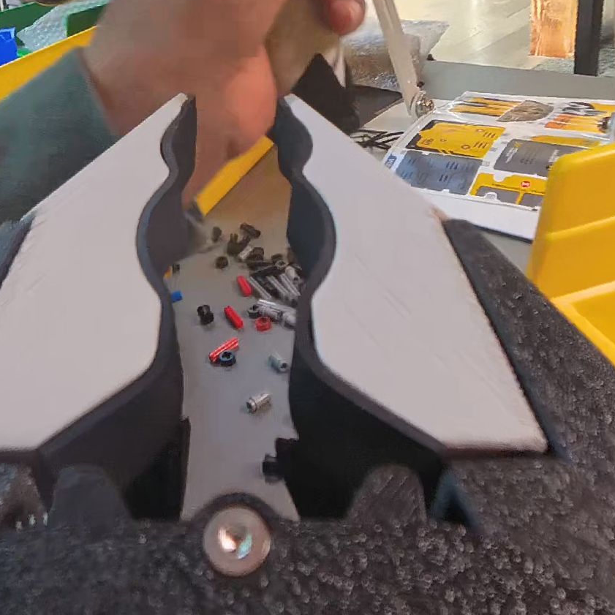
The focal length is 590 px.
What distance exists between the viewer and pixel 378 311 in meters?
0.082

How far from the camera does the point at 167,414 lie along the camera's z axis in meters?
0.078

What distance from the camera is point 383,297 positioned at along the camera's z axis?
0.084 metres

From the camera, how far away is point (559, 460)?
7.1 centimetres

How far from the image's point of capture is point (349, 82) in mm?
559

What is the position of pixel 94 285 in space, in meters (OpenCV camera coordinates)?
(-0.030, -0.004, 0.081)

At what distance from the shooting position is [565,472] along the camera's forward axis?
0.070 metres

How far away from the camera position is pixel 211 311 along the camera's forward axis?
0.313 meters

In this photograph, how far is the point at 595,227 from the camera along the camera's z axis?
0.683 ft

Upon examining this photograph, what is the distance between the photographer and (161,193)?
96mm

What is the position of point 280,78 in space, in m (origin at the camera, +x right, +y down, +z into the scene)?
(-0.010, -0.083, 0.197)
